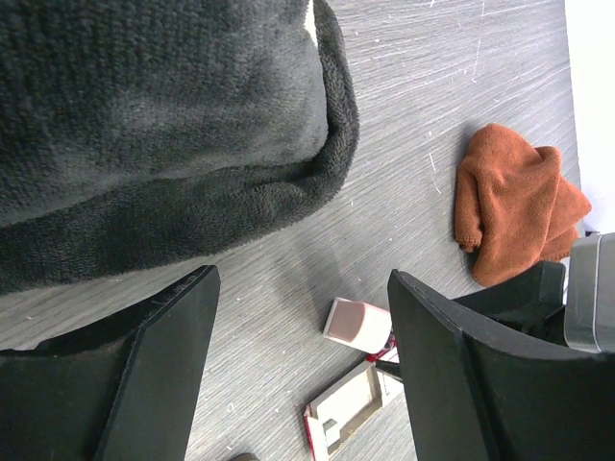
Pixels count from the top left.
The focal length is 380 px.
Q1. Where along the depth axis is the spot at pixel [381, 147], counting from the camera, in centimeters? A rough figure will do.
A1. 29 centimeters.

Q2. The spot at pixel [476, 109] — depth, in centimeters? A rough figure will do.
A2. 37 centimeters.

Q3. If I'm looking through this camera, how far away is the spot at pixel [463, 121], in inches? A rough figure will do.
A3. 14 inches.

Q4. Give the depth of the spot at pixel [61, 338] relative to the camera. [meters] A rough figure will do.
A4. 0.08 meters.

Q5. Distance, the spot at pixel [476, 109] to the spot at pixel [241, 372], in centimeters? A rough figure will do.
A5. 33 centimeters.

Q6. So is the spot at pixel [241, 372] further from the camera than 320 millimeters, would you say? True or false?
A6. False.

